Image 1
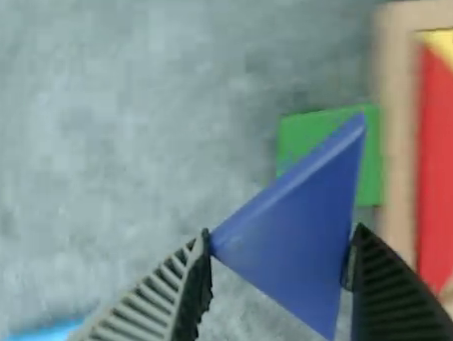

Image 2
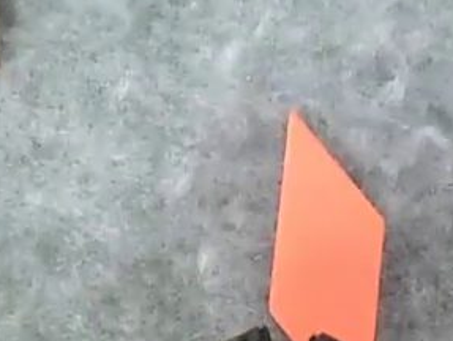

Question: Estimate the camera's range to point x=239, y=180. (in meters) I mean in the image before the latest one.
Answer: 0.168 metres

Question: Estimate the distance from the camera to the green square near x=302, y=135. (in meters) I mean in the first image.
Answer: 0.153 metres

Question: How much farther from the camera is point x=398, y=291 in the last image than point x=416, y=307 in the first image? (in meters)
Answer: 0.080 metres

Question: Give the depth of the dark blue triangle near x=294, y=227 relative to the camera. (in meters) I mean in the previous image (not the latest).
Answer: 0.111 metres

